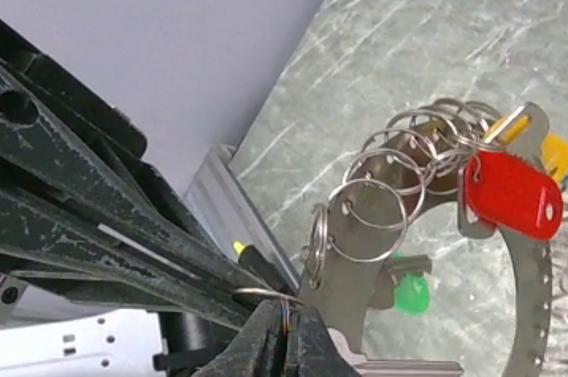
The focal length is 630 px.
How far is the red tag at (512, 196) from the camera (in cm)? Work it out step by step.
True size: about 2.0 cm
Opposite edges: (502, 225), (524, 164)
Size in pixels = sqrt((524 - 502)^2 + (225 - 164)^2) = 65 px
Distance = focal length * true size / size in pixels = 630 * 2.0 / 65 = 19.4 cm
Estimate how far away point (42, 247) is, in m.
0.147
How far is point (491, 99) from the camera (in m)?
0.479
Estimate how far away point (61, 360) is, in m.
0.451
